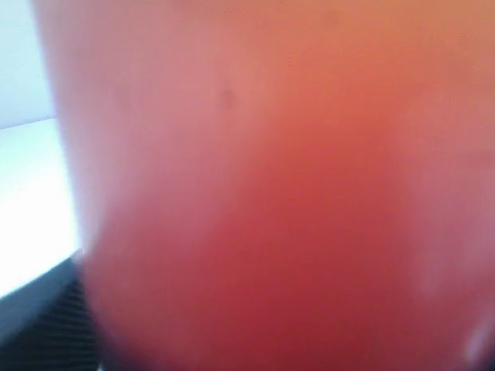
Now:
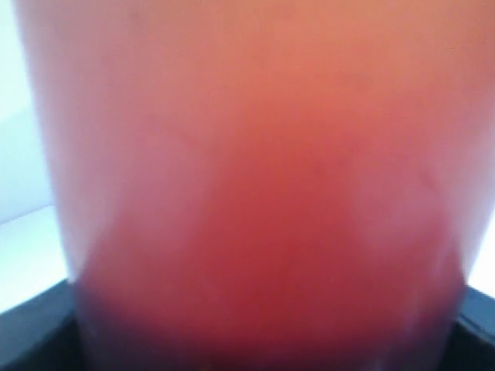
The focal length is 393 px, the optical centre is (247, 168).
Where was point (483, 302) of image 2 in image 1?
out of view
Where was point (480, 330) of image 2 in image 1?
out of view
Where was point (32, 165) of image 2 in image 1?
[3, 71]
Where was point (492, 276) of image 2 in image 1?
out of view
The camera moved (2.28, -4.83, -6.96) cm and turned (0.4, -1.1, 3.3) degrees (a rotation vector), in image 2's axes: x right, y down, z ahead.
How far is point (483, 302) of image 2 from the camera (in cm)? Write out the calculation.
Match in image 1: out of view, so can't triangulate
Depth ≈ 8.0 cm
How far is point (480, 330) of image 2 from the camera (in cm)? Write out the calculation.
Match in image 1: out of view, so can't triangulate
Depth ≈ 7.1 cm
